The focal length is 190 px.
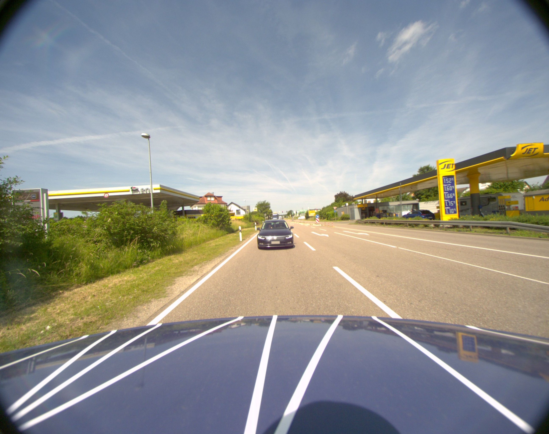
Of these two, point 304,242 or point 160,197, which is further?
point 160,197

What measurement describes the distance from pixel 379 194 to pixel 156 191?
114ft

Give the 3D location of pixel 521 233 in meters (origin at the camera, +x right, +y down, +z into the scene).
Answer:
(13.67, 0.78, 10.71)

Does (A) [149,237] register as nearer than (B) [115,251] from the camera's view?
No

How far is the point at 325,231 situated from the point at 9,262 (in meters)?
19.5

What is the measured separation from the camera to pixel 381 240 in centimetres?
1211

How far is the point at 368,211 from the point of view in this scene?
41.3 meters

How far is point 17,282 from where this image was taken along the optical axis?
4.60 m

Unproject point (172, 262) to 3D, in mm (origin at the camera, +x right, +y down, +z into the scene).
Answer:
(-4411, 1861, 8210)

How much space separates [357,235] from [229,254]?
1059cm

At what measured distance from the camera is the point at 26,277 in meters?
4.65

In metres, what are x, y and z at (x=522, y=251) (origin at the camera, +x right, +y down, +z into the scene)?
(9.33, 1.23, 7.28)

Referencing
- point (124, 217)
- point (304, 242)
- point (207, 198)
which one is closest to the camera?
point (124, 217)

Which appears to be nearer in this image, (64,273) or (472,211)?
(64,273)

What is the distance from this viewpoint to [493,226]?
36.8 feet

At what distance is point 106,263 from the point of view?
22.9ft

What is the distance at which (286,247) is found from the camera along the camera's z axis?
10.7 meters

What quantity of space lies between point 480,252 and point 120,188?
3183 cm

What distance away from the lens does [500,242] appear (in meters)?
9.65

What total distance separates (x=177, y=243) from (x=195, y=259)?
2911 mm

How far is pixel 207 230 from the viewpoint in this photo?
54.5 feet

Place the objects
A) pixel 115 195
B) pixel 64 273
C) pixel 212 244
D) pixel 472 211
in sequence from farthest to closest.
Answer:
pixel 115 195, pixel 472 211, pixel 212 244, pixel 64 273

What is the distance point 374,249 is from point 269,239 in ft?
16.3
